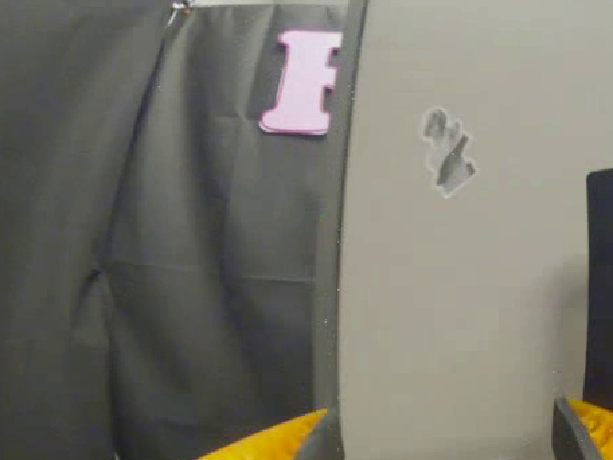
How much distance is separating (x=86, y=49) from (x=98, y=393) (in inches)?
35.92

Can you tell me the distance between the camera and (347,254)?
1.103ft

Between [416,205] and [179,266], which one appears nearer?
[416,205]

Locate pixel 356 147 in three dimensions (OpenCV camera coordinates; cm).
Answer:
(4.0, -7.6, 34.2)

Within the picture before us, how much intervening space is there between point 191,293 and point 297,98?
0.59m

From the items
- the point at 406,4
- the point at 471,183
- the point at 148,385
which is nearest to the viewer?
the point at 471,183

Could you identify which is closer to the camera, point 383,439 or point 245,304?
point 383,439

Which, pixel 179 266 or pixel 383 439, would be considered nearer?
pixel 383 439

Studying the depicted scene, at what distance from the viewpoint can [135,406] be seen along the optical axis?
94.5 centimetres

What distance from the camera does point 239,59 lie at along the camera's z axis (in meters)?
1.07

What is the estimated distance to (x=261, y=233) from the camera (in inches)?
38.61

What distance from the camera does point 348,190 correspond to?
1.130 feet

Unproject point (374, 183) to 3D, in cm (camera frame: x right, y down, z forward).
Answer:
(5.1, -4.0, 32.1)

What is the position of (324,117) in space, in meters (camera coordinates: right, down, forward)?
(0.036, -0.310, 1.024)

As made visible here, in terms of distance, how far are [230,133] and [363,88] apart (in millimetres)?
737

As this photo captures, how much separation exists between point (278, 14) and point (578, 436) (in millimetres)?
1281

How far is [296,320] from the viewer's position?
3.088ft

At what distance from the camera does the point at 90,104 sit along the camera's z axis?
0.92 m

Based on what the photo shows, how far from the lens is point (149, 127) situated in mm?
1056

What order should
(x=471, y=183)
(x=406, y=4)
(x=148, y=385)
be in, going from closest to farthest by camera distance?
(x=471, y=183)
(x=406, y=4)
(x=148, y=385)

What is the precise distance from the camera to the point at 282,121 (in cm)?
103.5

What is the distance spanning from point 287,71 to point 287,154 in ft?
0.86

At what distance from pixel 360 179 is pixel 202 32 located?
40.66 inches
